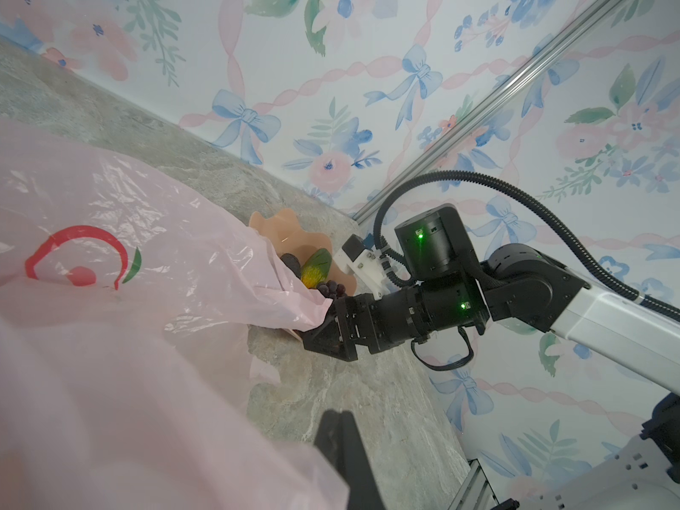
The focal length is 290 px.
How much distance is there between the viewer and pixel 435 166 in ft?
2.965

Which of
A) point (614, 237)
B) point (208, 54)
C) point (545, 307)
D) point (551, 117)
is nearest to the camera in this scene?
point (545, 307)

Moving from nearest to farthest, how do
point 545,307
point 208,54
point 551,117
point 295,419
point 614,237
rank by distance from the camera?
point 545,307, point 295,419, point 208,54, point 614,237, point 551,117

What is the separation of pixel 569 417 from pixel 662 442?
35.5 centimetres

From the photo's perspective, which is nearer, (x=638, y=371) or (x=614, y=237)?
(x=638, y=371)

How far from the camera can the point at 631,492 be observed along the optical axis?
12.20 inches

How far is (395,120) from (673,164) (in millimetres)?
581

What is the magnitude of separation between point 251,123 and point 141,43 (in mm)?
207

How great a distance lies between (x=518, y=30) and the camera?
0.673 metres

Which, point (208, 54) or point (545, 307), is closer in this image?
point (545, 307)

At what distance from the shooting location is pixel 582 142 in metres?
0.677

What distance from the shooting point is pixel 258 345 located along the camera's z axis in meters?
0.393

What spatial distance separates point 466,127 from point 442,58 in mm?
230

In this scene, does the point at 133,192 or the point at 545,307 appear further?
the point at 545,307

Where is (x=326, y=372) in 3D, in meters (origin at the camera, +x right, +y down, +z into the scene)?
(-0.022, 0.182, 0.464)

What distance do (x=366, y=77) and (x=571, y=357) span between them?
2.409 feet

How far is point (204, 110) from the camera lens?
548mm

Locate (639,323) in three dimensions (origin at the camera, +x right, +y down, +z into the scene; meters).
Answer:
(0.280, 0.060, 0.263)

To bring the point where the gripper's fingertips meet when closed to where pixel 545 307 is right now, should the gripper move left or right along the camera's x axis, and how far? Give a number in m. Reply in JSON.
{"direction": "right", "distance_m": 0.198}

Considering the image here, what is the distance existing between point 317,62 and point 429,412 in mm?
741

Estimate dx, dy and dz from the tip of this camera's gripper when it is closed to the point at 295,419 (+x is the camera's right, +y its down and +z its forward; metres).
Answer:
(-0.059, 0.151, 0.277)

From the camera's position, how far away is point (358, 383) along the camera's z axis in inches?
20.18

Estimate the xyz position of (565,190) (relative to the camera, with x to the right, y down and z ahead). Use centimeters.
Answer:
(54.1, -14.4, 68.3)

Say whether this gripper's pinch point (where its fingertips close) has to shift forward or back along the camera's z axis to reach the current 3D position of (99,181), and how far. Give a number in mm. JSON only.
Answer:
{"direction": "forward", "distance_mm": 103}

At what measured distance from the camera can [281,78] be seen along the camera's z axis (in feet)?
1.841

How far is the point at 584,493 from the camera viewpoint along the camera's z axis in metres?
0.345

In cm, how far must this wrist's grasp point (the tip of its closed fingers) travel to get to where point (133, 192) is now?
21.7
